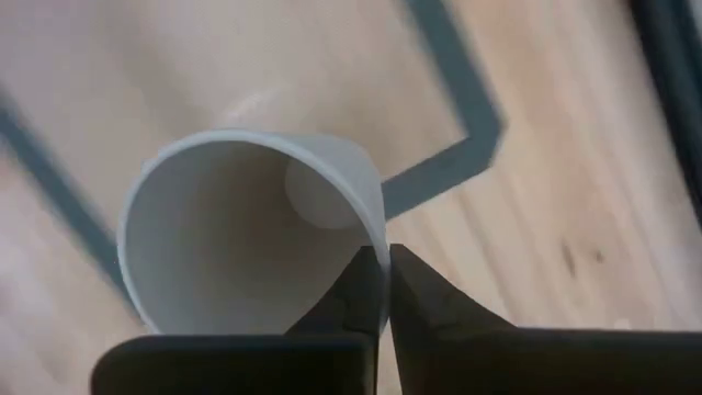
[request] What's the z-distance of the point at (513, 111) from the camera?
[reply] 22.1 cm.
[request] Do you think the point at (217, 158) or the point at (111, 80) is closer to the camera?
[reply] I'd say the point at (217, 158).
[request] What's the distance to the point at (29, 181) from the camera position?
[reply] 24.3 cm, roughly.
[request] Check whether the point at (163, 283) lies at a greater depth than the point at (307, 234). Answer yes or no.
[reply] No
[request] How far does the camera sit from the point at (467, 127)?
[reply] Roughly 22.4 cm.
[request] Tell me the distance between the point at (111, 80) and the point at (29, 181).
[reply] I'd say 9.5 cm.
